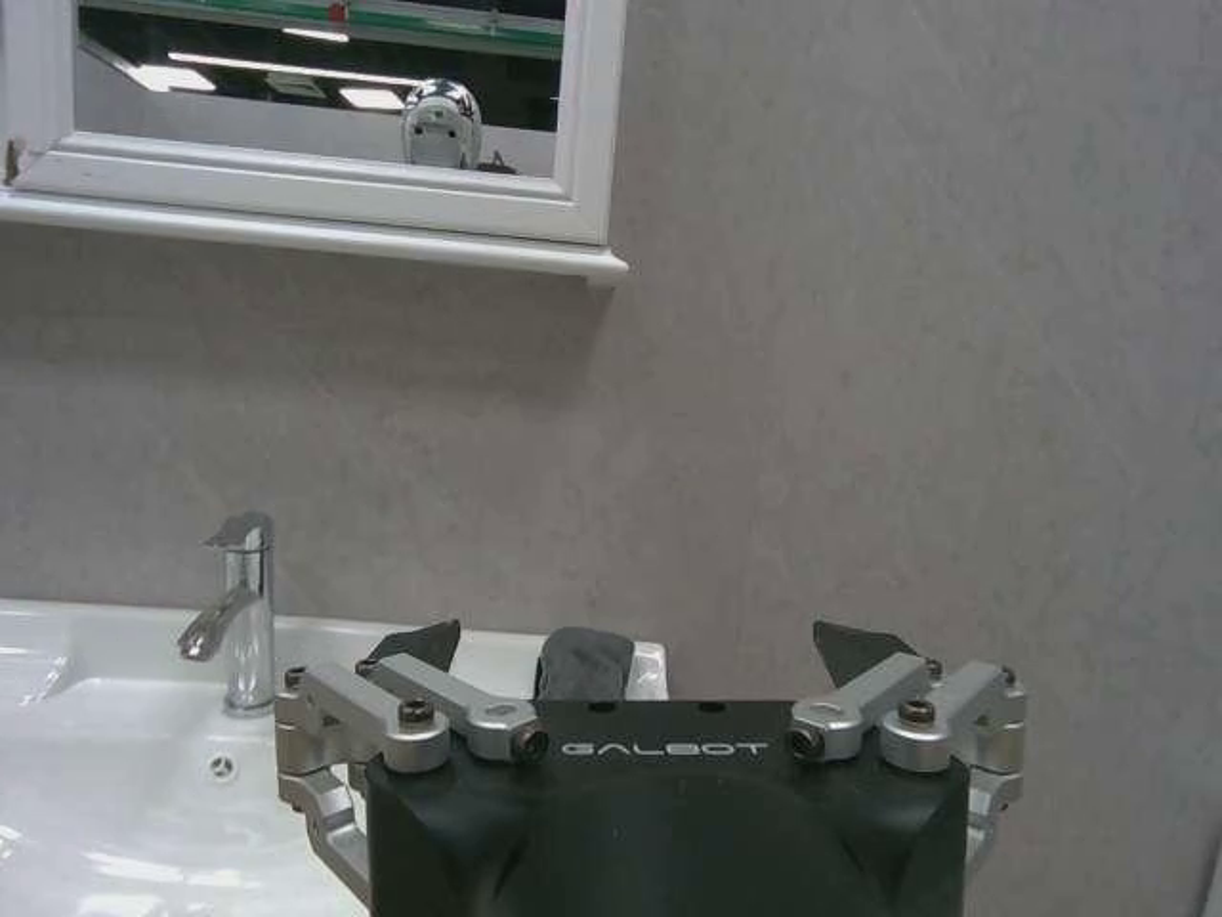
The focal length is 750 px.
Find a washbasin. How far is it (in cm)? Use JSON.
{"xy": [142, 810], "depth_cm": 63.4}
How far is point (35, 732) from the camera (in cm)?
63.4
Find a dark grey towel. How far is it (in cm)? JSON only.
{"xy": [583, 663], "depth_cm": 69.1}
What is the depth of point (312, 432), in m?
0.722
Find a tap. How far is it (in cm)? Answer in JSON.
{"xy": [239, 616], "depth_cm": 66.4}
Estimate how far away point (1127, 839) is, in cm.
86.8
